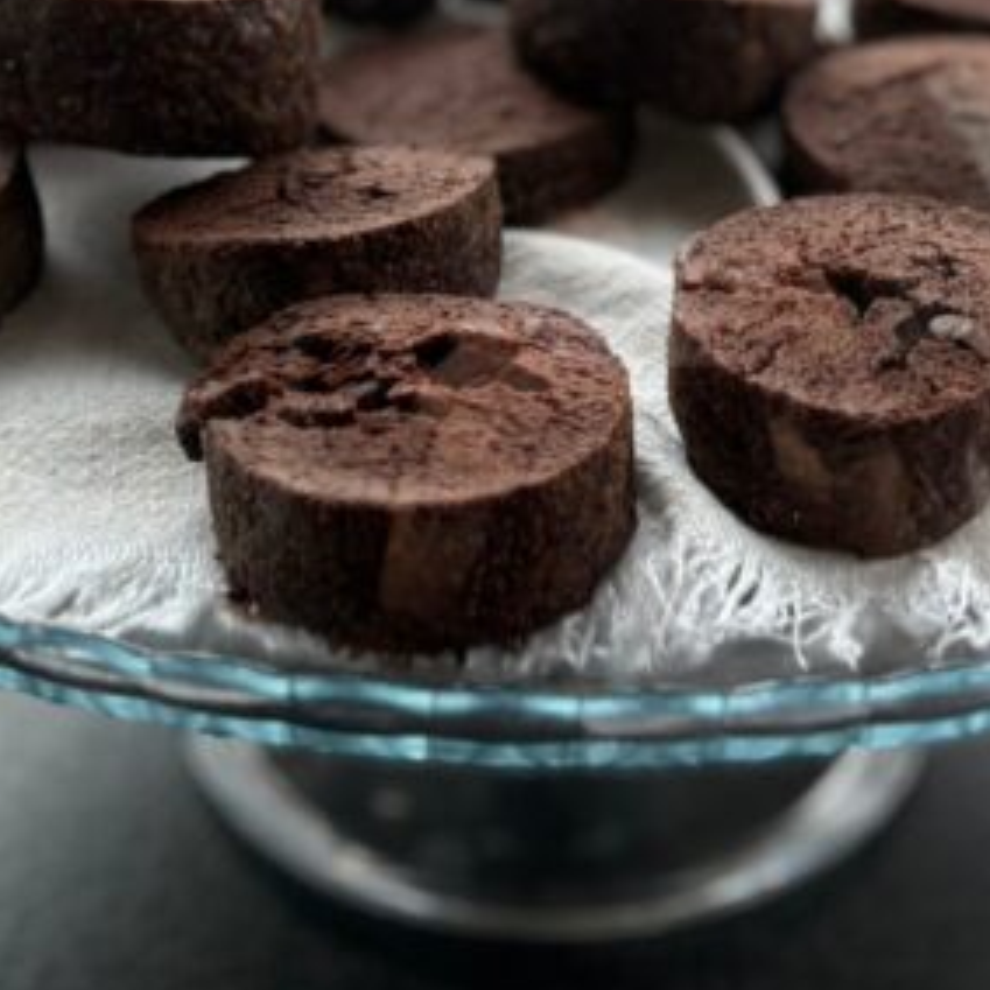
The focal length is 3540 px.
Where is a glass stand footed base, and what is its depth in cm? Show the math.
Location: (550, 837)
Endpoints: (215, 809), (865, 837)
Apparent size = sqrt((865 - 215)^2 + (837 - 809)^2) = 651 px
Physical size ≈ 9.1 cm
Depth = focal length * physical size / apparent size = 3540 * 9.1 / 651 = 49.5 cm
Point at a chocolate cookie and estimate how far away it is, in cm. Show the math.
Location: (418, 467)
Endpoints: (183, 442), (631, 474)
Apparent size = sqrt((631 - 183)^2 + (474 - 442)^2) = 449 px
Physical size ≈ 5.0 cm
Depth = focal length * physical size / apparent size = 3540 * 5.0 / 449 = 39.4 cm
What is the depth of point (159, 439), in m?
0.420
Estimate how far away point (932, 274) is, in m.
0.419
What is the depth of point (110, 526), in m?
0.406
